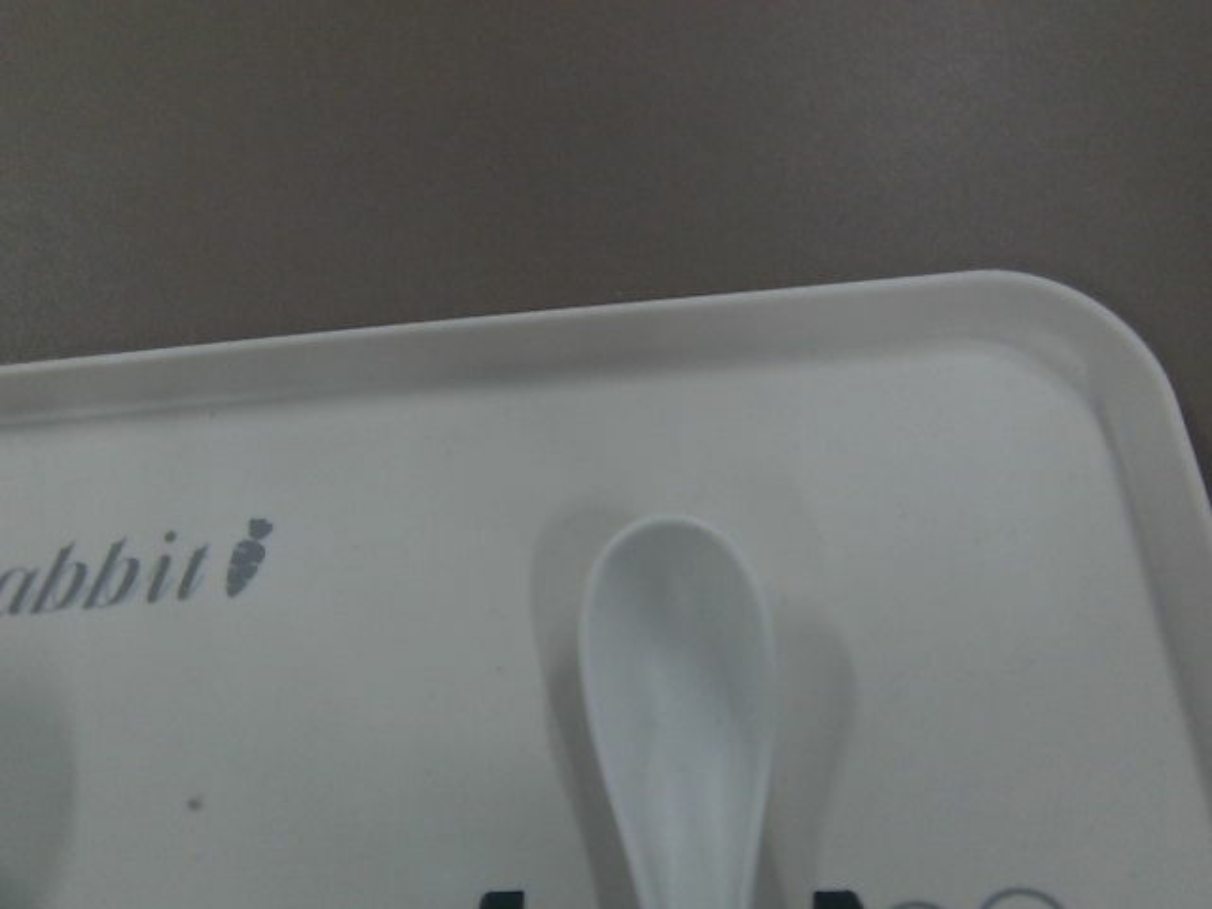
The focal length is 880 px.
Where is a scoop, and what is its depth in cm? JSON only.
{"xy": [675, 620], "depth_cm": 17.3}
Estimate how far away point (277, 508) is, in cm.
19.1
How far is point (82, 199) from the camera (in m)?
0.220
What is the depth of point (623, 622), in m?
0.173
